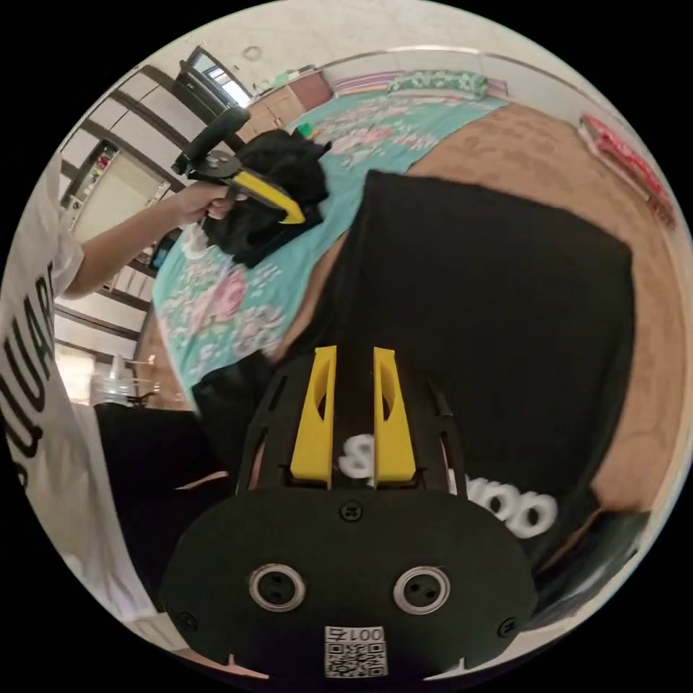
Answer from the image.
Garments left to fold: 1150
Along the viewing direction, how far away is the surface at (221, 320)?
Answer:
roughly 17.3 inches
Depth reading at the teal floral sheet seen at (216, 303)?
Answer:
roughly 18.3 inches
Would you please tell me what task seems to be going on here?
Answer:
Someone seems to be handling black clothing with hand-held grippers, perhaps to fold it.
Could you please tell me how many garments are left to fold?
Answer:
1150 garments
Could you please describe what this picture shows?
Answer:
A fisheye view from a gripper with yellow jaws shows a black garment with white lettering spread on a brown surface, beside a floral cloth and a person holding another gripper with yellow jaws.
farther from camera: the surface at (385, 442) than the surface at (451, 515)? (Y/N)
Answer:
Y
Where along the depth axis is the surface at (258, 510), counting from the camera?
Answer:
roughly 1.7 inches
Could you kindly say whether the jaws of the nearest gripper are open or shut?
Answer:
The nearest gripper's jaws are open.
